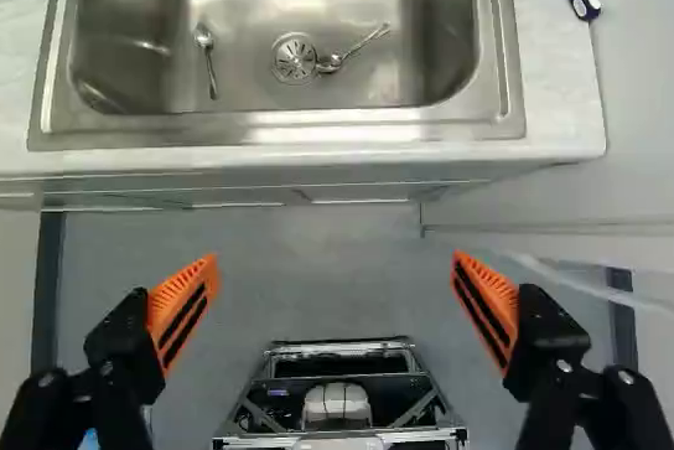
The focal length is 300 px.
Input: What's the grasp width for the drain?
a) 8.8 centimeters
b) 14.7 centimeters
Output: a) 8.8 centimeters
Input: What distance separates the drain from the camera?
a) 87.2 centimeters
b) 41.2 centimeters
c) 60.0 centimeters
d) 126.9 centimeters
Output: c) 60.0 centimeters
